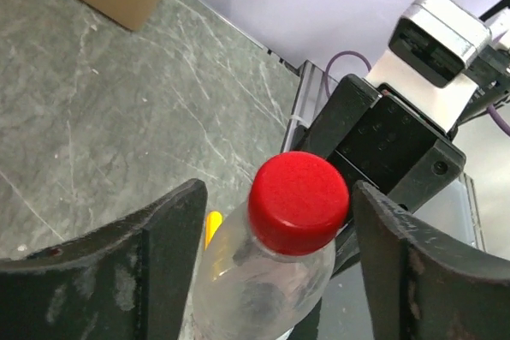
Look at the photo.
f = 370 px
the red cap aperture needed: 3.0 cm
distance from camera to the red cap: 11.5 cm
dist the red cap located at <300, 194> to the bottle located at <268, 260>: 3.0 cm
